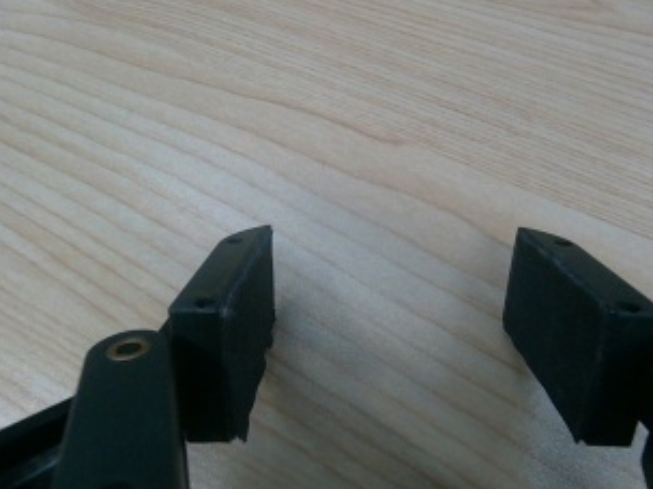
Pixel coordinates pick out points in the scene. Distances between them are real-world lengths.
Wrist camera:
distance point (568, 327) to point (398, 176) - 68 millimeters
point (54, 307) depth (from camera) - 112 millimeters
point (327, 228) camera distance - 121 millimeters
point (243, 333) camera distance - 74 millimeters
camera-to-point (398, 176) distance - 129 millimeters
